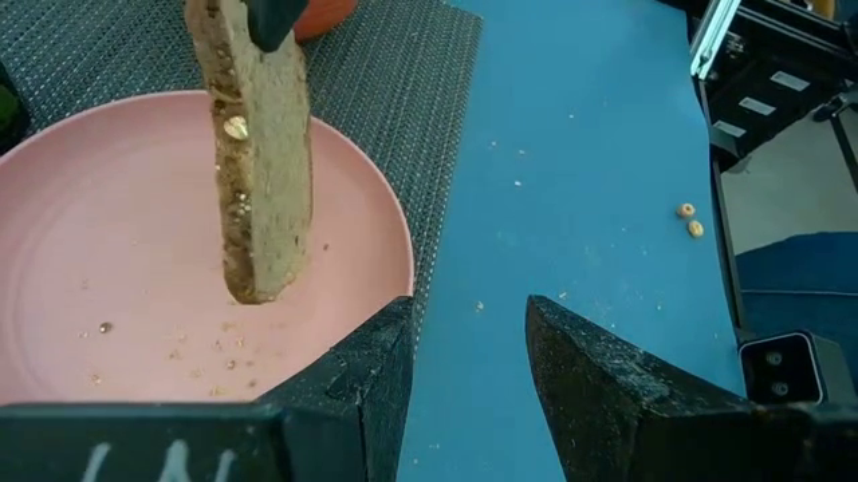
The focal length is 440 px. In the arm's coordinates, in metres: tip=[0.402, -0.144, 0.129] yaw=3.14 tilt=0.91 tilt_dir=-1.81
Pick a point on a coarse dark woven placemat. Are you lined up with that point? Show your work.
Coarse dark woven placemat: pixel (94, 52)
Spot straight below the gripper: (381, 406)
Error right in the image ≈ -0.191 m
Error up in the image ≈ 0.199 m
Image right, in the arm's axes = (cos(yaw), sin(yaw)) = (cos(3.14), sin(3.14)) = (-1.000, 0.002)
Image up, in the arm's axes = (-sin(yaw), cos(yaw)) = (-0.002, -1.000)
Move = error right × image right + error up × image up = -0.191 × (-1.000, 0.002) + 0.199 × (-0.002, -1.000) = (0.191, -0.199) m
Target = tip + move = (0.402, -0.144) + (0.191, -0.199) = (0.593, -0.343) m
Distance to move = √(0.191² + (-0.199)²) = 0.276 m
Lined up (within 0.02 m)? 0.276 ≥ 0.02, so no
